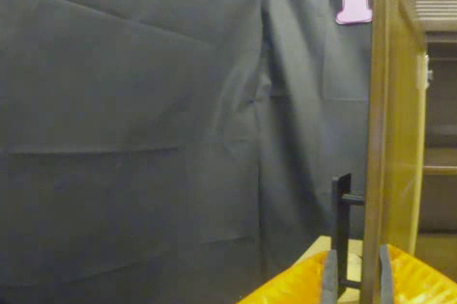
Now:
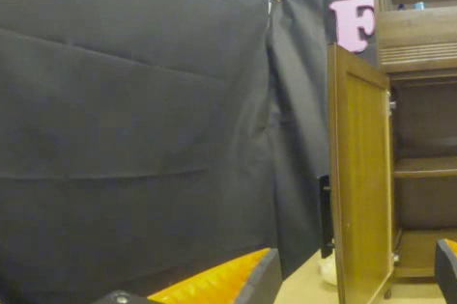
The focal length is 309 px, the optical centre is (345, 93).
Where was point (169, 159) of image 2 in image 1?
[136, 134]
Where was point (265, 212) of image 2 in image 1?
[246, 201]
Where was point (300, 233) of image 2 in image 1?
[287, 227]
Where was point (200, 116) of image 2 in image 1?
[178, 83]
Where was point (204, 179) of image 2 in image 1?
[177, 159]
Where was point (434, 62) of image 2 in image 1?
out of view
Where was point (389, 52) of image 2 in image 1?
[433, 5]
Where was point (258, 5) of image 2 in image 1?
out of view
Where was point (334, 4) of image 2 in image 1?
out of view
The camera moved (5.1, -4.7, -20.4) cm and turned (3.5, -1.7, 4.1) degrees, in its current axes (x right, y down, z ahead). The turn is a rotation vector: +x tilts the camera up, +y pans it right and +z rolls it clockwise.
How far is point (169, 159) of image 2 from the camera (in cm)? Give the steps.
Same point in image 1: (136, 134)
Lens distortion: too large to triangulate
Depth ~ 99.9 cm
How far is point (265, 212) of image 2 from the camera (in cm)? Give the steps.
Same point in image 1: (246, 201)
Lens distortion: too large to triangulate
Depth ~ 141.2 cm
